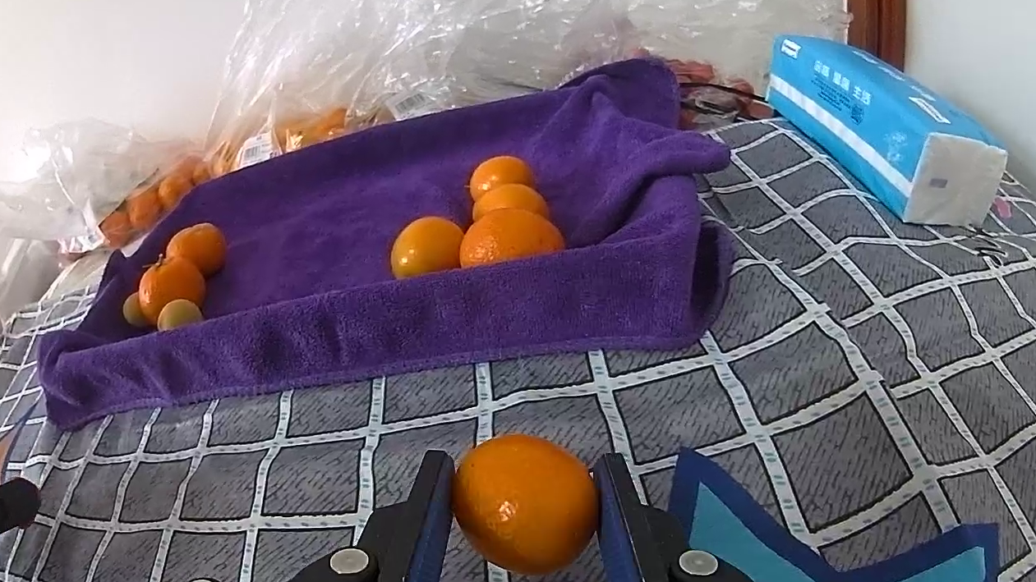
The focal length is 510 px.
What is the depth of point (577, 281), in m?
0.172
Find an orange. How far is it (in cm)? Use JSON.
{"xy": [525, 506], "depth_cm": 9.8}
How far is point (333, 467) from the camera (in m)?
0.162
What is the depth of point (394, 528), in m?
0.086
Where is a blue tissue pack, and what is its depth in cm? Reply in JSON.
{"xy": [904, 140], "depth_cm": 18.2}
